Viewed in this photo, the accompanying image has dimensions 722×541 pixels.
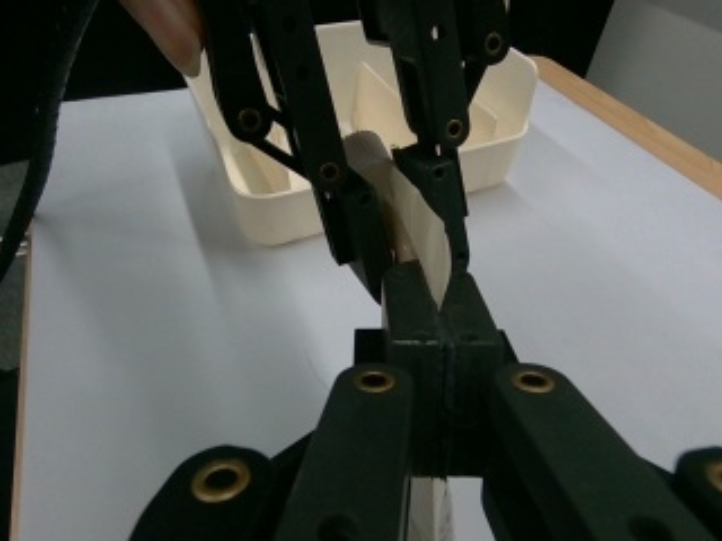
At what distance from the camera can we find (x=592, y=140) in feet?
1.511

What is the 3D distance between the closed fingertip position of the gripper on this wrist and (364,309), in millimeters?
191

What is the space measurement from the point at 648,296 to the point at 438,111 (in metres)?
0.256

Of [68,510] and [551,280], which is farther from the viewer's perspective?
[551,280]

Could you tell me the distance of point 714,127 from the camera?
135.0 cm

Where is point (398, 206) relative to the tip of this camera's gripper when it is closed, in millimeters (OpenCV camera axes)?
(-4, -23, 15)

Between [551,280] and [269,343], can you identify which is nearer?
[269,343]

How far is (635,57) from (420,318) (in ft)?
5.726

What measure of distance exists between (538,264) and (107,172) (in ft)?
1.126

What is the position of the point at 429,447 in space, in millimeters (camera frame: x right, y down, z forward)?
(12, 30, 82)

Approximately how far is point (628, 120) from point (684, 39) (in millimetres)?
1109

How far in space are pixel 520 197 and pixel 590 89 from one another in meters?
0.305

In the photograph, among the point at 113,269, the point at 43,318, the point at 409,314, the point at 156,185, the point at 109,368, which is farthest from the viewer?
the point at 156,185

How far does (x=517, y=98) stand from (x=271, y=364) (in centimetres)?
26.6

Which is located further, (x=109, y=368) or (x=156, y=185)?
(x=156, y=185)

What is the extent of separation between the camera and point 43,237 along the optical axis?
345 mm

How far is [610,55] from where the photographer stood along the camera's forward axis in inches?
60.45

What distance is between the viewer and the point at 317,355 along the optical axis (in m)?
0.277

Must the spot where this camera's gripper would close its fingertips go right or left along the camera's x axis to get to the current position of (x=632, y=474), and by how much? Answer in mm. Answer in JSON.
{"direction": "right", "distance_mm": 16}

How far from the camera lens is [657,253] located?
345 mm

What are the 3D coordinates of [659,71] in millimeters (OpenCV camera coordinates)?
(892, -596, 1417)

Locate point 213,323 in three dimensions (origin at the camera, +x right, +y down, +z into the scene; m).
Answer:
(-0.087, 0.031, 0.293)

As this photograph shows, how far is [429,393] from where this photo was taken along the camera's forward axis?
0.080 metres

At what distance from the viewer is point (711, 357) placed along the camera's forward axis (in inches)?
10.96

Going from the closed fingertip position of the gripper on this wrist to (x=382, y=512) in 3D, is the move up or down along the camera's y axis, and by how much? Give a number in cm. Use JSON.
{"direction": "down", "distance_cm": 1.8}

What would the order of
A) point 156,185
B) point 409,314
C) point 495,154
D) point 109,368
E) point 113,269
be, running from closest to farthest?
point 409,314, point 109,368, point 113,269, point 495,154, point 156,185

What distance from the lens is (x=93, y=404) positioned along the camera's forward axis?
0.254m
